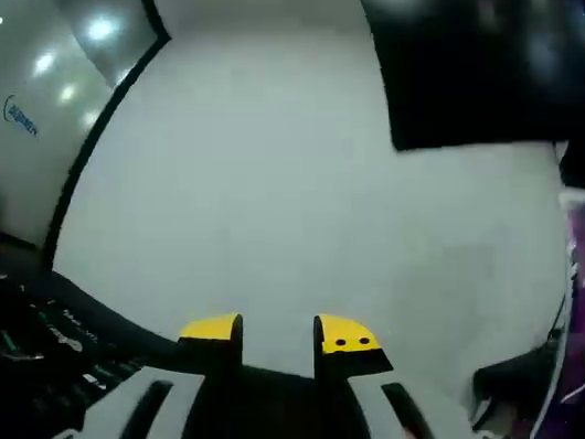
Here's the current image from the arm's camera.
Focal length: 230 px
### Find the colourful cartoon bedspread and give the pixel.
I can't spot any colourful cartoon bedspread.

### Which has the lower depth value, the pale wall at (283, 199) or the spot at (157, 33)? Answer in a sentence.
Of the pale wall at (283, 199) and the spot at (157, 33), the shallower in depth is the pale wall at (283, 199).

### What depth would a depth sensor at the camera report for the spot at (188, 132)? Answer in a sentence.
The estimated depth of the spot at (188, 132) from the camera is 83.0 cm.

